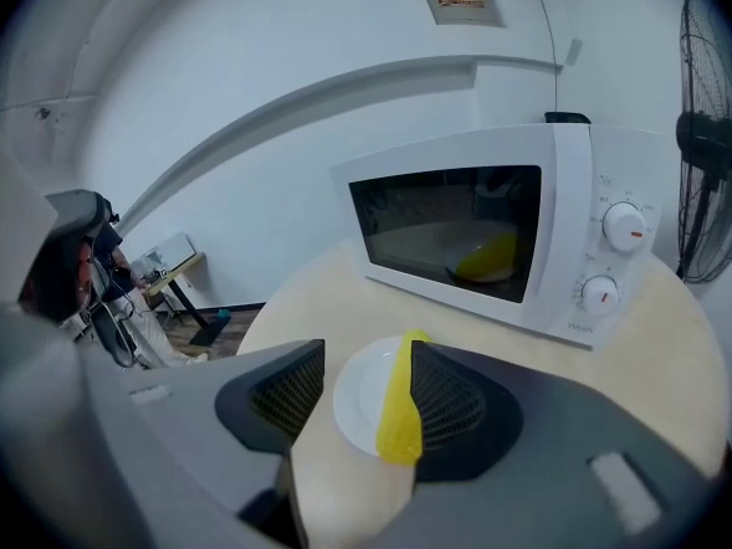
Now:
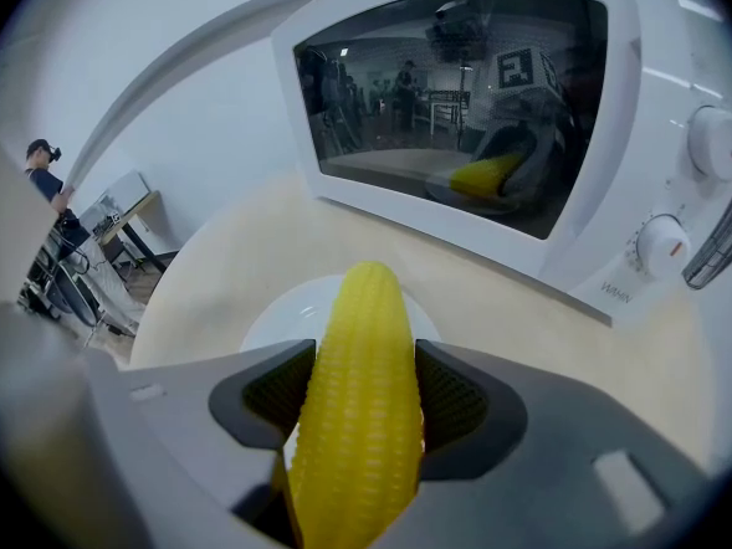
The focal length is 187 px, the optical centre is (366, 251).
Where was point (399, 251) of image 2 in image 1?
[431, 317]
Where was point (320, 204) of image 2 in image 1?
[369, 283]
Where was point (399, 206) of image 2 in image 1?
[428, 288]
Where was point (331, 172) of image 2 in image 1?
[378, 263]
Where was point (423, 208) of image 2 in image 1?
[444, 289]
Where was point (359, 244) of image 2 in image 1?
[403, 314]
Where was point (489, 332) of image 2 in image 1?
hidden
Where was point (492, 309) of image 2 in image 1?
[495, 350]
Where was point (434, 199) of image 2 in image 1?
[450, 283]
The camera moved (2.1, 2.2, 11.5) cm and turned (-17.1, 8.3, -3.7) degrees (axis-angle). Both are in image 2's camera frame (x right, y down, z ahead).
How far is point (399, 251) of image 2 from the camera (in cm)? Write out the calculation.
Match in image 1: (431, 317)
Lens distortion: small
Corrected for the turn = (431, 317) rotated by (17.1, -8.3, 3.7) degrees = (397, 260)
Shift in y = 260 - 251 = 9 px, too small to triangulate
Estimated depth ≈ 20.4 cm
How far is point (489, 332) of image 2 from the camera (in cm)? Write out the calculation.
Match in image 1: hidden, so can't triangulate
Estimated depth ≈ 12.9 cm
